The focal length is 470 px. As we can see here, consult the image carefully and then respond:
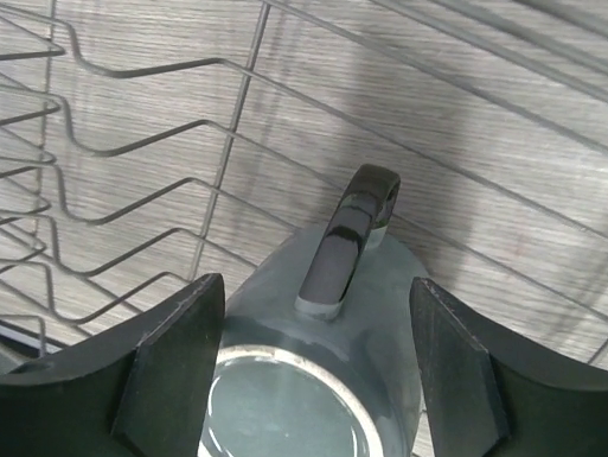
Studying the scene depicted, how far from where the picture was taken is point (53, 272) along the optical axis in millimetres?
337

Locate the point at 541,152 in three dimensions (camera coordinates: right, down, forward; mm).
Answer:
(101, -32, 192)

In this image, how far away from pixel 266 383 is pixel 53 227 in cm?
23.4

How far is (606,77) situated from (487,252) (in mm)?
87

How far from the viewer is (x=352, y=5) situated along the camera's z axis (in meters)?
0.198

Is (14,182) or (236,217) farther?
(14,182)

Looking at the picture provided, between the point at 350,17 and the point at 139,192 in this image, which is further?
the point at 139,192

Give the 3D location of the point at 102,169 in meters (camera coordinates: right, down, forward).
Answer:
(-0.121, -0.036, 0.283)

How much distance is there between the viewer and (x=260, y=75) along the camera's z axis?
0.213 metres

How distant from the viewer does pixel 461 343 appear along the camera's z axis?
88 millimetres

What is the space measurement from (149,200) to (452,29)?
0.186 metres

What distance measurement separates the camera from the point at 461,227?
0.216m

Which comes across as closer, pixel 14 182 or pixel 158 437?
pixel 158 437

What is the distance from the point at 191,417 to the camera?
10.8cm

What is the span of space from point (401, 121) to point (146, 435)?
169 millimetres

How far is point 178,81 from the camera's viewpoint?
242mm

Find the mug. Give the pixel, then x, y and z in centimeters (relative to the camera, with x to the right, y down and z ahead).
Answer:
[300, 419], at (-0.1, 5.9, 14.3)

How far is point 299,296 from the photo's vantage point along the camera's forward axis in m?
0.137
